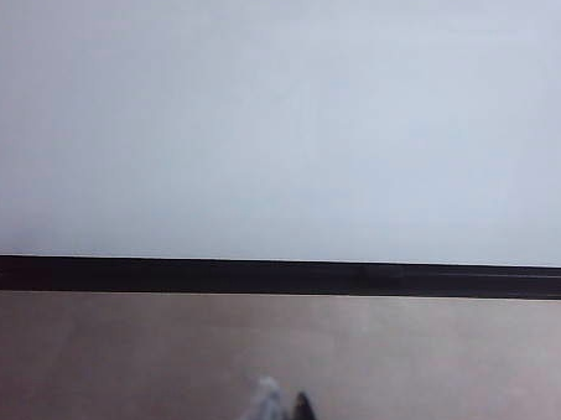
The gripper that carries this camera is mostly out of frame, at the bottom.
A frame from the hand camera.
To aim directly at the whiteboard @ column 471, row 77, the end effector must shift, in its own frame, down.
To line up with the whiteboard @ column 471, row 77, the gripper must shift right.
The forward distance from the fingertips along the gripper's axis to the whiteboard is 13.0 inches.
